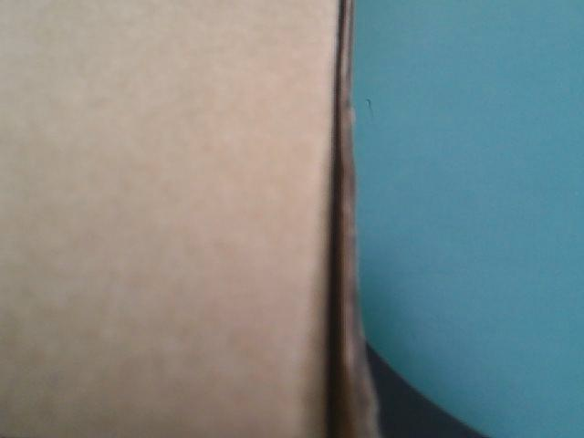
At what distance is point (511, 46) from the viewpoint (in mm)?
245

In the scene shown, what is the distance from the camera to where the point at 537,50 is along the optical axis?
24.1 cm

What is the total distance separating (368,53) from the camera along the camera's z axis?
0.868 feet

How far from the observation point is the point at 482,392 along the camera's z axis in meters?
0.193

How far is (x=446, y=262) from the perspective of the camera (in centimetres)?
21.4

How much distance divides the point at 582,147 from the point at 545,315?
0.274ft

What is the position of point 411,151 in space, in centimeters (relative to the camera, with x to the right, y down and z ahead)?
(6.4, -2.5, 23.7)

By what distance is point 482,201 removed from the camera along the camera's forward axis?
0.723 ft

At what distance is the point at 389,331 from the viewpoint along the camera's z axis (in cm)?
20.9

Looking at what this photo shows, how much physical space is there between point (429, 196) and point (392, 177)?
0.068 ft

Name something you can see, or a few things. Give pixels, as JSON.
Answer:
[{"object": "board", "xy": [165, 218]}]

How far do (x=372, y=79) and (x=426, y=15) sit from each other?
2.01 inches

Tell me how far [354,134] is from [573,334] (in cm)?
13.7

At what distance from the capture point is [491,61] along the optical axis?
244 mm

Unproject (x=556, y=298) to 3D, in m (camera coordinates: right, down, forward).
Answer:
(0.116, 0.044, 0.199)
